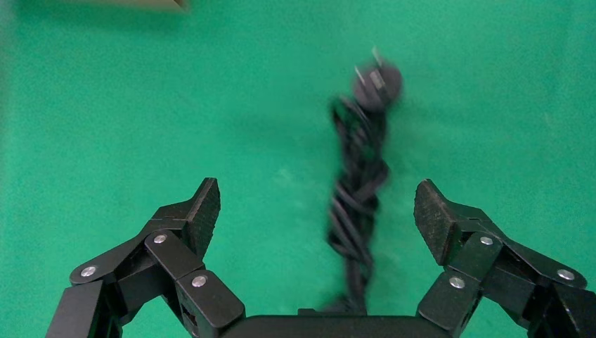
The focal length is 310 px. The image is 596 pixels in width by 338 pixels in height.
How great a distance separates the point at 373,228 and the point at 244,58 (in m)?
0.169

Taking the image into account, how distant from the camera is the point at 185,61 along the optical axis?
244 millimetres

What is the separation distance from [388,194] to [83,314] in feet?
0.699

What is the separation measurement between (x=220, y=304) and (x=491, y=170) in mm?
238

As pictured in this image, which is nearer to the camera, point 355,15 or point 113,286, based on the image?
point 113,286

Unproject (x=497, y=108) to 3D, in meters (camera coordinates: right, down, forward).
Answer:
(0.154, -0.050, 0.236)

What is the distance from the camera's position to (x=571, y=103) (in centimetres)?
23.1

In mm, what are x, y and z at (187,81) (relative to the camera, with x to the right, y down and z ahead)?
(-90, -73, 245)

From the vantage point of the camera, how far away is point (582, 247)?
23.7cm

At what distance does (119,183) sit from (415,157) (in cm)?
24.3

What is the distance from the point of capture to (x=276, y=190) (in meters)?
0.247

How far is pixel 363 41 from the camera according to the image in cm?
23.5

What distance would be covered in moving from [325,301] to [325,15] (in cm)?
22.6

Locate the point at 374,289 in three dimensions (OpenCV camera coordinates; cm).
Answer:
(6.2, 9.6, 25.0)

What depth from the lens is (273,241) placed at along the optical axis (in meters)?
0.250

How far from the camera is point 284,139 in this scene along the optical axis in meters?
0.243

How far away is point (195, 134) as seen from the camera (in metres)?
0.247

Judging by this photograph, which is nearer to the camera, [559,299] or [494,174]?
[559,299]

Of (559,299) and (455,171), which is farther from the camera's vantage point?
(455,171)

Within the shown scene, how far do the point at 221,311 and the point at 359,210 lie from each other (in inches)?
6.77

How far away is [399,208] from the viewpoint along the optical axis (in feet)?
0.813
